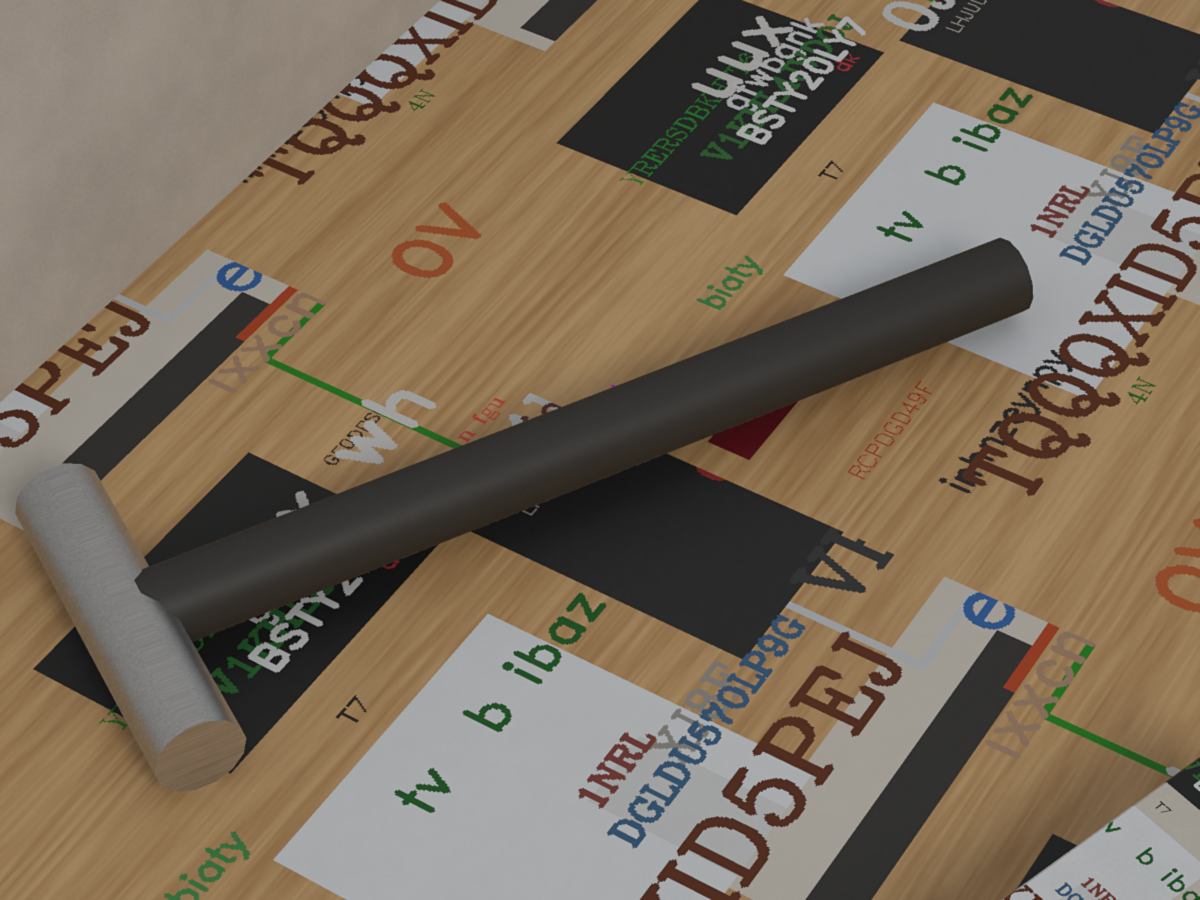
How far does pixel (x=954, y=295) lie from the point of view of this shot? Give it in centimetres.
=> 90.0
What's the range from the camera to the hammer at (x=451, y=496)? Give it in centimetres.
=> 84.5
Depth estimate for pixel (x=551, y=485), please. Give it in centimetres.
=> 85.8
